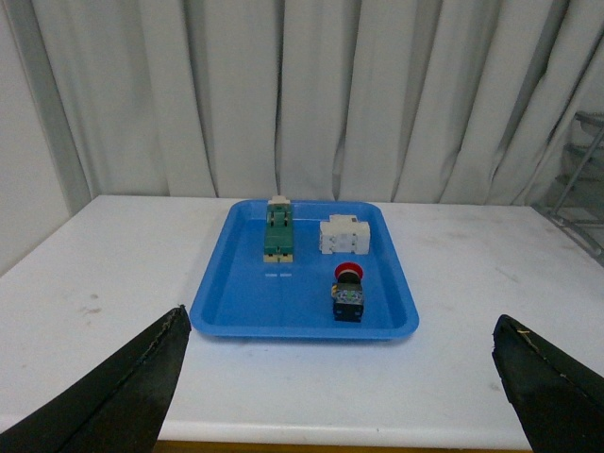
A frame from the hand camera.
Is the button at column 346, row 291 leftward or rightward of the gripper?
Right

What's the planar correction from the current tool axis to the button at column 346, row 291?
Right: 1.9 in, then down: 9.0 in

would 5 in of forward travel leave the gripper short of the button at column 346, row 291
Yes

